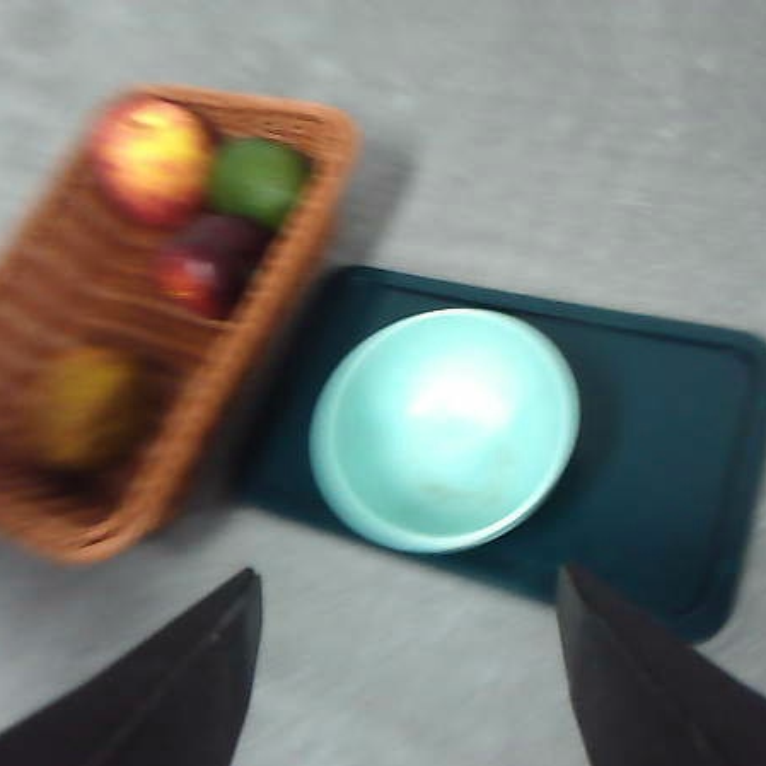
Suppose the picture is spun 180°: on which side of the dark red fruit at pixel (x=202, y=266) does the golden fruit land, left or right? Right.
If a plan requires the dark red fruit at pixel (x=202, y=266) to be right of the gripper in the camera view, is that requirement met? No.
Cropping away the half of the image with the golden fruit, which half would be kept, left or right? Right.
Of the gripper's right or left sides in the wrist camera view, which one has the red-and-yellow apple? Left.
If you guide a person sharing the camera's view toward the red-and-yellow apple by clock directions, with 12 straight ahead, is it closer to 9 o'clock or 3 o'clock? 9 o'clock.
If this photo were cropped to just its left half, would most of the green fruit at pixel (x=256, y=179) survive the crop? Yes.
